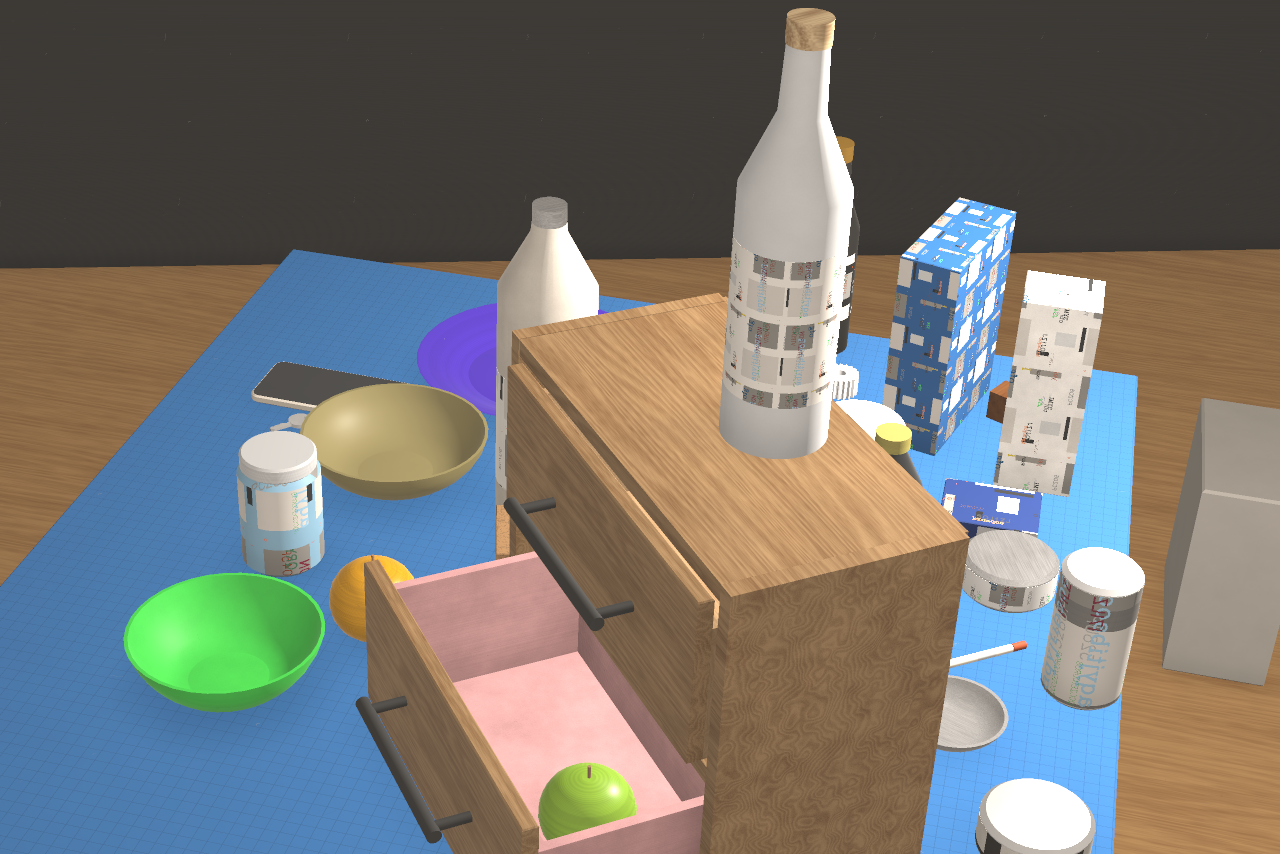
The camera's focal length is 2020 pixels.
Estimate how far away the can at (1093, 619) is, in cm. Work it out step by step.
Real span ≈ 13.3 cm
Endpoints: (1076, 708), (1108, 549)
Apparent span = √((1108 - 1076)² + (708 - 549)²) = 162 px
Depth = focal length · real span / apparent span = 2020 · 13.3 / 162 = 165.8 cm
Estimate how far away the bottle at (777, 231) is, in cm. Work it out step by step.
Real span ≈ 7.4 cm
Endpoints: (734, 227), (848, 239)
Apparent span = √((848 - 734)² + (239 - 227)²) = 115 px
Depth = focal length · real span / apparent span = 2020 · 7.4 / 115 = 130.0 cm
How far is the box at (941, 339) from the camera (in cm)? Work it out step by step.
Real span ≈ 25.2 cm
Endpoints: (924, 452), (963, 199)
Apparent span = √((963 - 924)² + (452 - 199)²) = 256 px
Depth = focal length · real span / apparent span = 2020 · 25.2 / 256 = 198.8 cm
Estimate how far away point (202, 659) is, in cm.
165.3
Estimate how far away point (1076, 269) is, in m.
4.35
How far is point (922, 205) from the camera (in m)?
4.32
